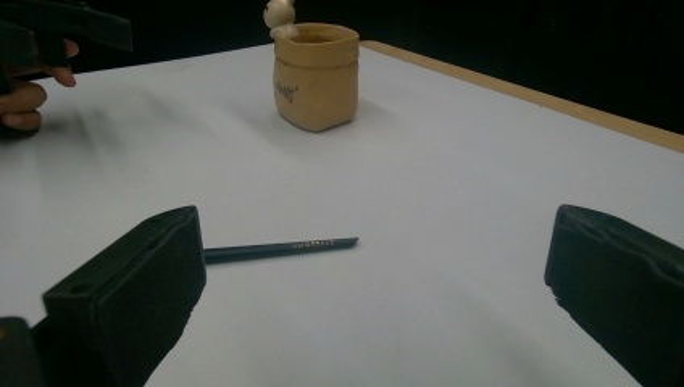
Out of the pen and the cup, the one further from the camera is the cup.
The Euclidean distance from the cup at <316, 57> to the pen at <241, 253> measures 17.0 cm.
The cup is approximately 7.6 cm in width.
